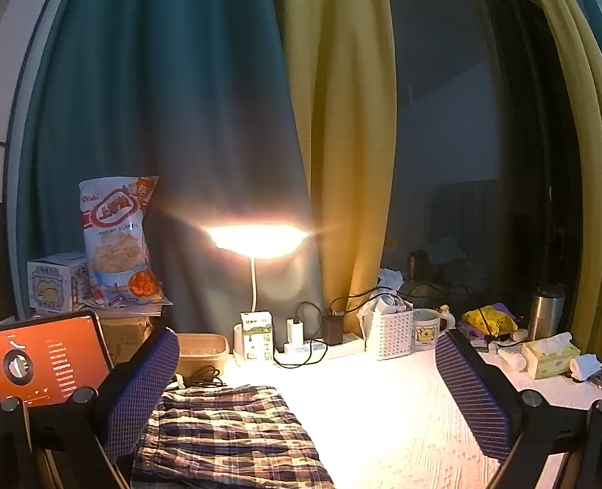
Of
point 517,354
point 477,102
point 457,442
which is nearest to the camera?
point 457,442

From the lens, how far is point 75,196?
0.574 metres

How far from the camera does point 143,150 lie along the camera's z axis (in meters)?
0.614

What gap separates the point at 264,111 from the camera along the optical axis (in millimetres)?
569

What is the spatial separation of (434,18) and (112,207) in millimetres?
1286

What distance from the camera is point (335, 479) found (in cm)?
31.5

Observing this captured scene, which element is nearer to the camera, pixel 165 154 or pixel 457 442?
pixel 457 442

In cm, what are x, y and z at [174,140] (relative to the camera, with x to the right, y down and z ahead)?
(-27.3, -22.3, 59.0)

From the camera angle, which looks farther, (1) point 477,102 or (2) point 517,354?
(1) point 477,102

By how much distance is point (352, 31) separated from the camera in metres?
0.570

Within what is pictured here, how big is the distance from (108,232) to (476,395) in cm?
68.5

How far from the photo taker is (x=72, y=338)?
0.393 metres

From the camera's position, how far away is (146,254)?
0.598 meters

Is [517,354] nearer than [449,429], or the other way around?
[449,429]

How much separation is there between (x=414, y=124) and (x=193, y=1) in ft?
2.493

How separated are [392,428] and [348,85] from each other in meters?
0.684

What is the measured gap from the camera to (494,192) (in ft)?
3.373

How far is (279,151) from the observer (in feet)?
1.918

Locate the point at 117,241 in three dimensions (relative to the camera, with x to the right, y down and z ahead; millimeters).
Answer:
(-390, -7, 567)

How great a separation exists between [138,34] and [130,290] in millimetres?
614

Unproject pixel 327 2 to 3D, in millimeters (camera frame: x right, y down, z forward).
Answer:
(62, -597, 578)

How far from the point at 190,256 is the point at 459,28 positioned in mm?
1331

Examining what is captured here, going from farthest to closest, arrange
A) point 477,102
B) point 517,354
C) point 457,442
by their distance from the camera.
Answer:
1. point 477,102
2. point 517,354
3. point 457,442
